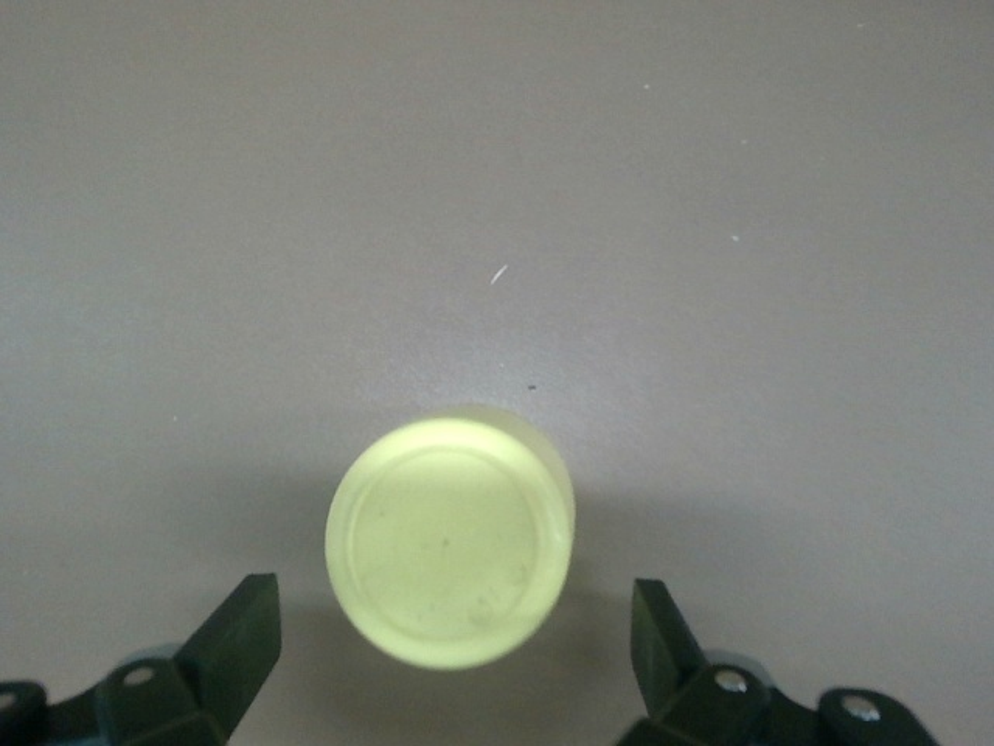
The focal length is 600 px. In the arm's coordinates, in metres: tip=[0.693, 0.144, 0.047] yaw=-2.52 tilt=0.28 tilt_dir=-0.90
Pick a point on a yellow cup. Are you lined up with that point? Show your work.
Yellow cup: at (452, 536)
Where the gripper would land: (461, 594)
Offset right in the image ≈ 0.001 m
Offset up in the image ≈ 0.019 m
Image right, in the arm's axes = (cos(yaw), sin(yaw)) = (cos(-2.52), sin(-2.52)) = (-0.813, -0.582)
Image up, in the arm's axes = (-sin(yaw), cos(yaw)) = (0.582, -0.813)
Move = offset right × image right + offset up × image up = 0.001 × (-0.813, -0.582) + 0.019 × (0.582, -0.813) = (0.010, -0.016) m
New position = tip + move = (0.693, 0.144) + (0.010, -0.016) = (0.703, 0.128) m
Distance to move = √(0.010² + (-0.016)²) = 0.019 m
Lined up (within 0.02 m)? 0.019 < 0.02, so yes
